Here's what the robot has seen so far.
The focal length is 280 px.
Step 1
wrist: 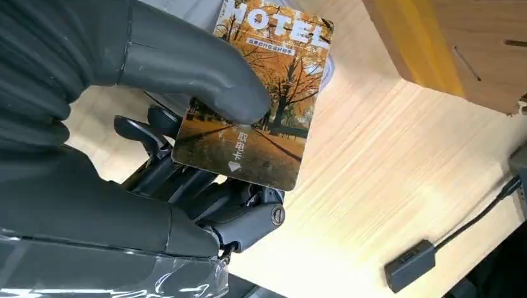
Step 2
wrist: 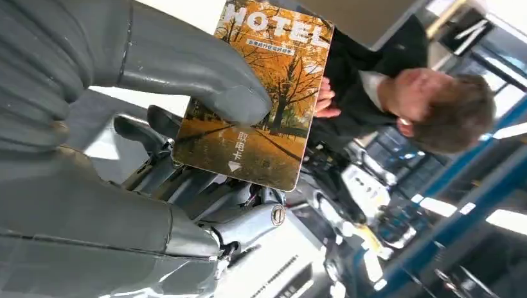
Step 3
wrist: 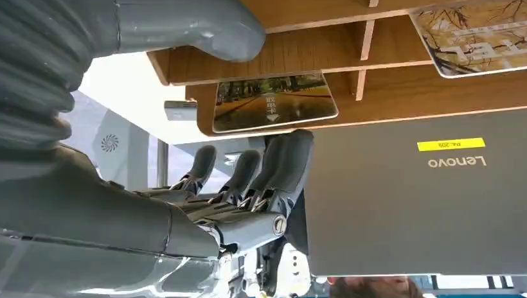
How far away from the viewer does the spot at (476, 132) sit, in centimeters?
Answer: 32.7
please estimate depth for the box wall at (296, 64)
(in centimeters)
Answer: 13.7
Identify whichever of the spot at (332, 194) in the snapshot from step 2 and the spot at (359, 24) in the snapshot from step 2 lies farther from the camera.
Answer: spot at (332, 194) in the snapshot from step 2
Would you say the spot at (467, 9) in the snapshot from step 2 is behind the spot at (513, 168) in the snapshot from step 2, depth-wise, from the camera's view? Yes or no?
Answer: No
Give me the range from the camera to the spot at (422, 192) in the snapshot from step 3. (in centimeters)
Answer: 30.8
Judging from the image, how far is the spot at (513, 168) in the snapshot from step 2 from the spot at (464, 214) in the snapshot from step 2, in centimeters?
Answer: 78.1
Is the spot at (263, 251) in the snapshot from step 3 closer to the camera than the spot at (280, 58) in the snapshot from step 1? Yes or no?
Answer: No
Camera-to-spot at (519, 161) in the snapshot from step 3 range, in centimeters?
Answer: 30.4
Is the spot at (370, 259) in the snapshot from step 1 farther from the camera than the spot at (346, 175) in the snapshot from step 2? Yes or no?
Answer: No
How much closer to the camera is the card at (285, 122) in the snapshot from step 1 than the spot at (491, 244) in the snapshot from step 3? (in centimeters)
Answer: 14.9
